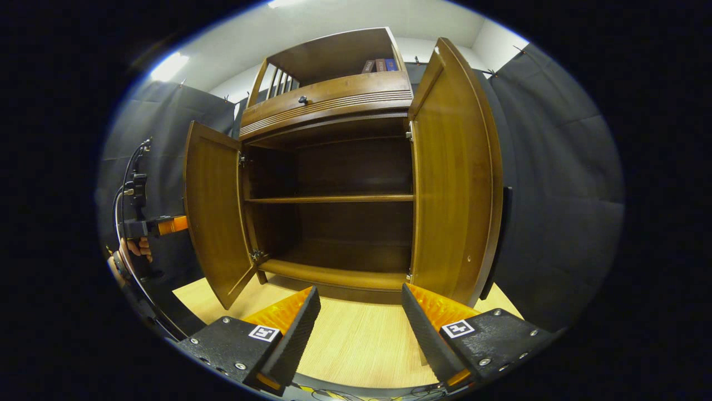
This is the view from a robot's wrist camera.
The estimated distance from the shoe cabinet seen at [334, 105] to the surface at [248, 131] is 31.2 centimetres.
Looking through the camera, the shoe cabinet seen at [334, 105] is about 38.6 centimetres away.
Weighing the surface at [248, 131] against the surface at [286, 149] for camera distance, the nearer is the surface at [248, 131].
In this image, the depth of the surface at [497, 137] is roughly 8.2 centimetres.
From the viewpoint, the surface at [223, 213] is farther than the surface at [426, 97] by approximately 19.8 centimetres.
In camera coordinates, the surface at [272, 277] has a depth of 64.0 centimetres.
